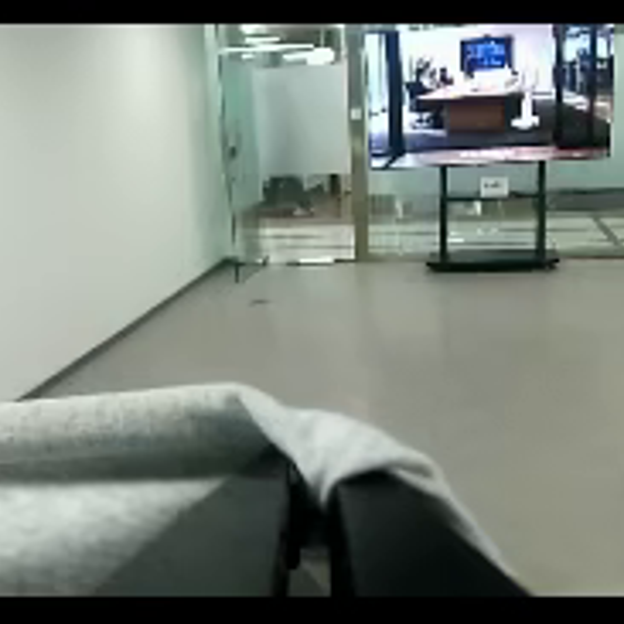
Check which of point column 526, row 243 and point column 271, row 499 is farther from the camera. Point column 526, row 243
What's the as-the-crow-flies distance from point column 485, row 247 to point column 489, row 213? ~0.17 m
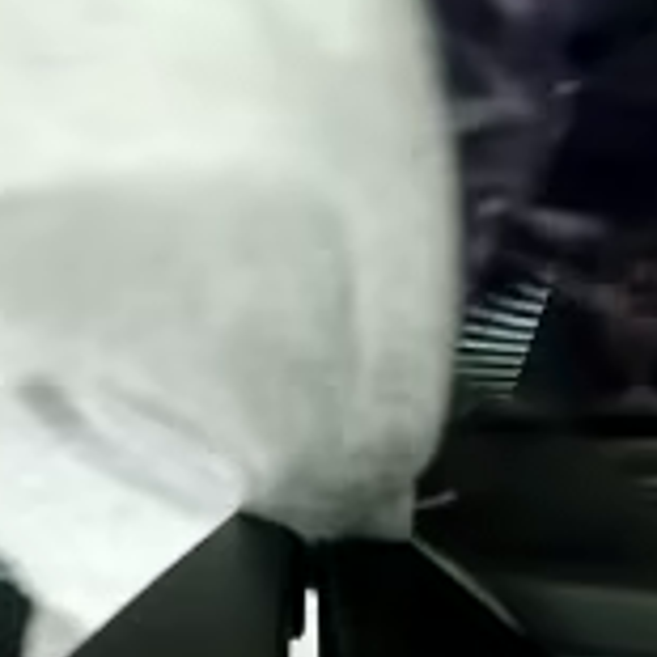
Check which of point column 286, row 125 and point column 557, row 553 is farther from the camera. Point column 557, row 553
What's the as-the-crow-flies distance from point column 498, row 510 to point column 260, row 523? ~0.08 m
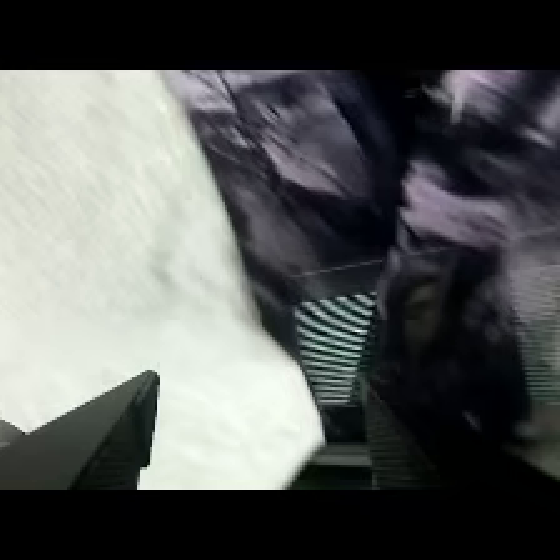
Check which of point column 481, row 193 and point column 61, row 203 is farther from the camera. Point column 61, row 203
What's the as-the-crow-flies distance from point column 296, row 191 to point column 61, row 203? ~0.10 m
